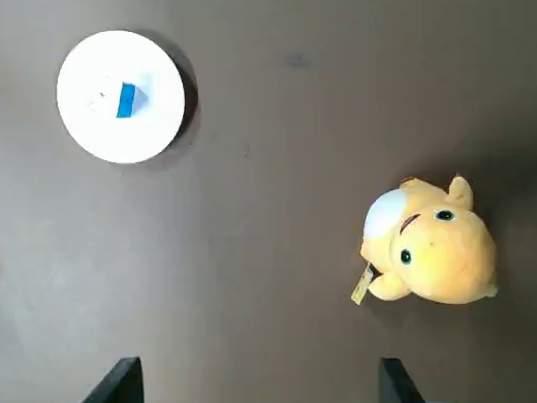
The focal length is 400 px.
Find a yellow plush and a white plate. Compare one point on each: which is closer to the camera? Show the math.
Yellow plush: pixel (431, 248), depth ≈ 41.0 cm
White plate: pixel (114, 57), depth ≈ 57.2 cm
Comparison: 41.0 < 57.2
Closer to the camera: yellow plush
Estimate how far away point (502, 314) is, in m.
0.654
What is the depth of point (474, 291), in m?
0.416
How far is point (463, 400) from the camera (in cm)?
68.3
